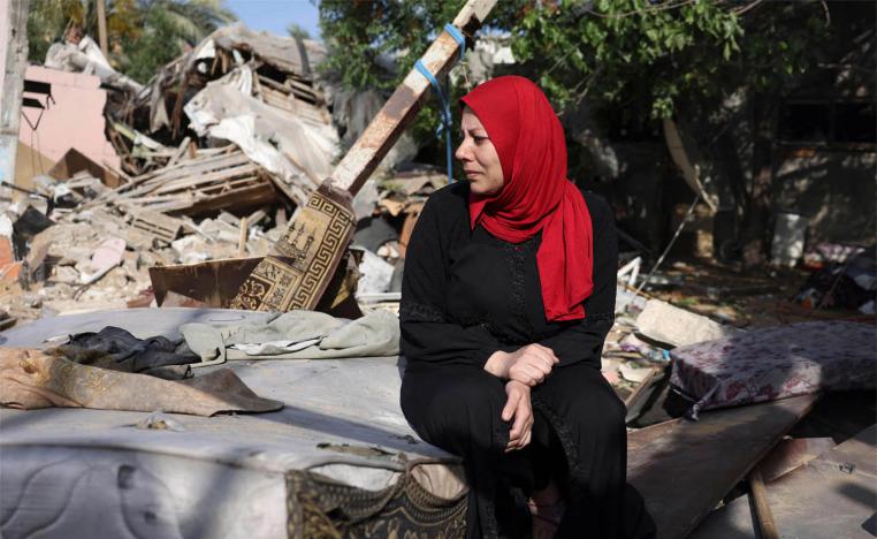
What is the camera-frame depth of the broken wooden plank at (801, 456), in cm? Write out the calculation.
Opposite edges: (760, 476), (832, 438)
Physical size parallel to the image plane ≈ 36.8 cm
Apparent size = √((832 - 760)² + (476 - 438)²) = 81 px
Focal length ≈ 790 px
Depth = focal length × physical size / apparent size = 790 × 36.8 / 81 = 358.9 cm
